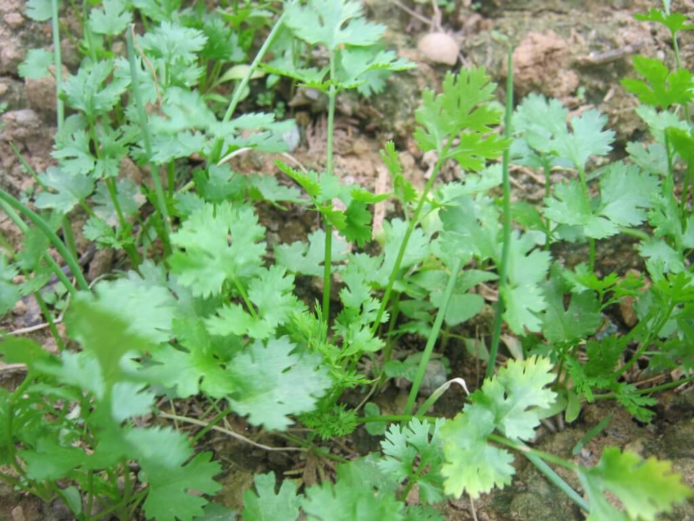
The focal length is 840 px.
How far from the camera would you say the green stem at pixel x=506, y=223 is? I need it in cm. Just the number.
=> 29.7
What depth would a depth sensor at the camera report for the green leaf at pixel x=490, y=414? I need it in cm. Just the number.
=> 27.6
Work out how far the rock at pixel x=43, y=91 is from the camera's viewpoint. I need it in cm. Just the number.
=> 36.9
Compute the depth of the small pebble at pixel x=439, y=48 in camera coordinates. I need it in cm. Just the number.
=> 39.7
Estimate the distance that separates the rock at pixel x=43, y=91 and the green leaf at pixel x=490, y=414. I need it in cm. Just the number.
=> 23.9
